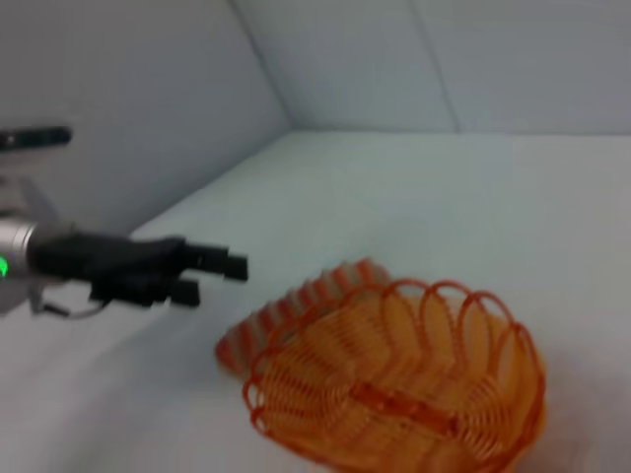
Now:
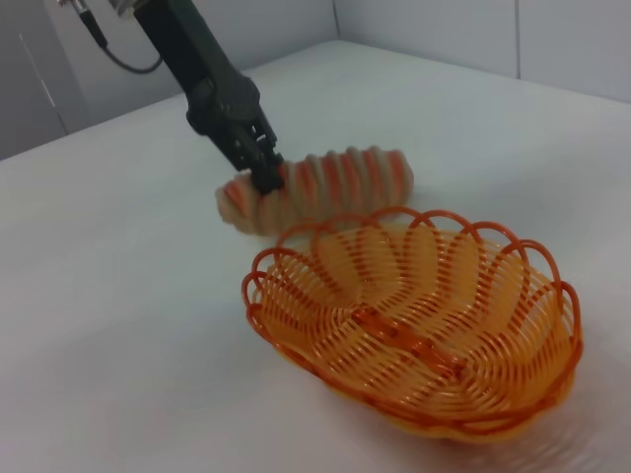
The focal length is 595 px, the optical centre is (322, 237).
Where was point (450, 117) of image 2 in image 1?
[404, 181]
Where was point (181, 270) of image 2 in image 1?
[189, 388]
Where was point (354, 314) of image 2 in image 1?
[351, 392]
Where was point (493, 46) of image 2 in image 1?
[427, 108]
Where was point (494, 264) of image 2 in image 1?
[460, 318]
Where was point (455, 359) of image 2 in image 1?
[448, 414]
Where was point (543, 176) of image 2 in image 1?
[495, 219]
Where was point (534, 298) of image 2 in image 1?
[501, 341]
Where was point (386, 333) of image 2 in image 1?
[384, 403]
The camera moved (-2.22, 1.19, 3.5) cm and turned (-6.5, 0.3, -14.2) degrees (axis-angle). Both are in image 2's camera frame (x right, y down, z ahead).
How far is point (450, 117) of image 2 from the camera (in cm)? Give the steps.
Same point in image 1: (404, 181)
Lens distortion: small
With the camera's turn undone = (404, 181) rotated by (6.5, -0.3, 14.2) degrees = (422, 135)
Shift in x = 422 - 450 = -28 px
Pixels from centre = 422 - 322 = 100 px
Depth = (focal length * move right - pixels from centre * move ahead) / shift = (595 * (-2.22) - 100 * 3.5) / (-28) = (-1320.9 - 350) / (-28) = -1670.9 / (-28) = 59.7 cm
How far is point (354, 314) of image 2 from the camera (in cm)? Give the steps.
Same point in image 1: (351, 392)
Lens distortion: small
With the camera's turn undone = (351, 392) rotated by (6.5, -0.3, 14.2) degrees = (317, 324)
Shift in x = 317 - 354 = -37 px
Pixels from centre = 317 - 322 = -5 px
Depth = (focal length * move right - pixels from centre * move ahead) / shift = (595 * (-2.22) - (-5) * 3.5) / (-37) = (-1320.9 - (-17.5)) / (-37) = -1303.4 / (-37) = 35.2 cm
